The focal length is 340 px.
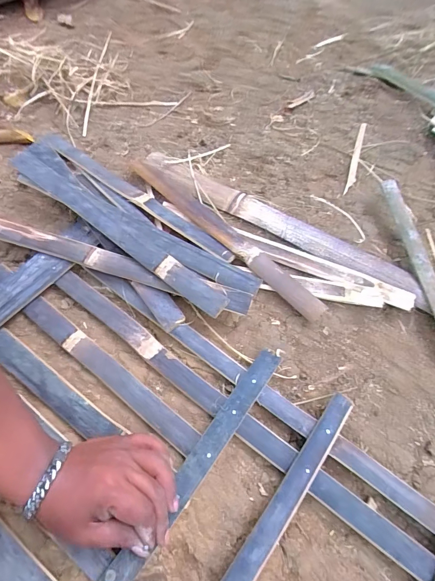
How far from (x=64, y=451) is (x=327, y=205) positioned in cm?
51.2

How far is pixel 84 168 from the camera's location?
22.36 inches

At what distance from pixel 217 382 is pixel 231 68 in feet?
2.33

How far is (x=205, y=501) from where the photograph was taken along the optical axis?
370 millimetres

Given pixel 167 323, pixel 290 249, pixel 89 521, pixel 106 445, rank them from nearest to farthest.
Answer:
pixel 89 521
pixel 106 445
pixel 167 323
pixel 290 249

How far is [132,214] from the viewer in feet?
1.70

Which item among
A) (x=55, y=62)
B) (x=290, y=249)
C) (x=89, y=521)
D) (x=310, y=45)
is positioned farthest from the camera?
(x=310, y=45)

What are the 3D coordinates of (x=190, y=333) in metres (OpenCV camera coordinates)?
(-0.036, 0.057, 0.451)

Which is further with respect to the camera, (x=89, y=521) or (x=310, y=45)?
(x=310, y=45)

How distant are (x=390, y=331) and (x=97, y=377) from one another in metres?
0.40

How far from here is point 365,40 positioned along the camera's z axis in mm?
803

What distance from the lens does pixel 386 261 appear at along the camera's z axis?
518 millimetres

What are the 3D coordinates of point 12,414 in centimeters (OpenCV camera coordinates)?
(-17.6, 10.7, 29.3)

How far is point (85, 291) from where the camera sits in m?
0.47

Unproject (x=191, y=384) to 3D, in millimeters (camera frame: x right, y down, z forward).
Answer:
(-32, 116, 419)

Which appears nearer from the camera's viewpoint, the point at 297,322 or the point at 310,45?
the point at 297,322

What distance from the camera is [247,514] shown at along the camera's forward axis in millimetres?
367

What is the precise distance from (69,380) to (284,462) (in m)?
0.28

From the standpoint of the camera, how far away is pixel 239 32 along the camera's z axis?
0.85 m

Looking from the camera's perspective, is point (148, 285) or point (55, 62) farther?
point (55, 62)

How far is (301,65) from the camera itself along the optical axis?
0.78m

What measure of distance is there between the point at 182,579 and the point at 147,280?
0.33 meters

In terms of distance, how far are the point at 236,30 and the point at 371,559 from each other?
3.472 feet
